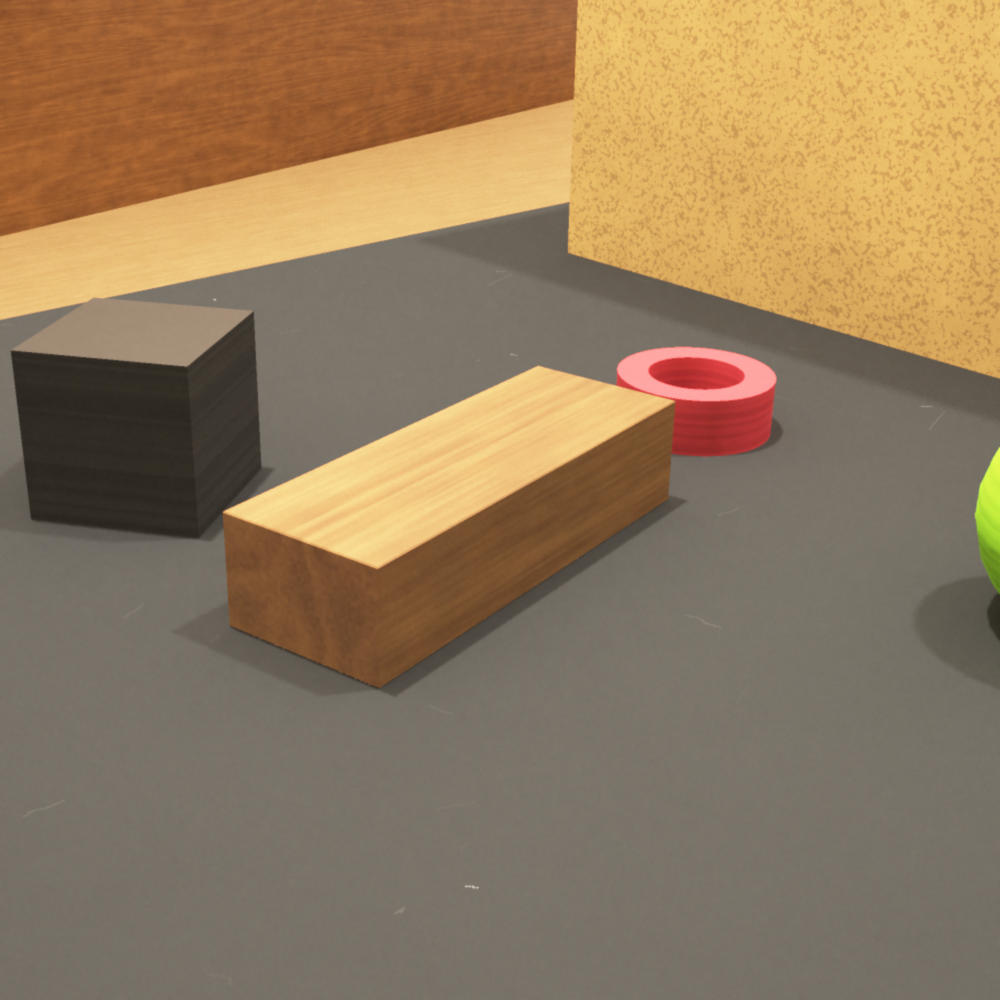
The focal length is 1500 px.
1. distance from camera to the spot at pixel 419,122 in centimeters? Use a full sentence.
The spot at pixel 419,122 is at a depth of 521.2 centimeters.
2. What's the 3D distance the block at 444,520 to the spot at pixel 256,35 in centimeters? Use a full sentence.
The Euclidean distance from the block at 444,520 to the spot at pixel 256,35 measures 439.6 centimeters.
3. Check: the spot at pixel 632,550 nearer than 20 centimeters to camera? Yes or no?
No.
4. the depth at the block at 444,520 in centimeters? Use a full sentence.
Along the camera's viewing axis, the block at 444,520 is 36.1 centimeters out.
5. Depth reading at the spot at pixel 563,186 in centimeters? Use a full sentence.
The spot at pixel 563,186 sits 457.0 centimeters from the camera.
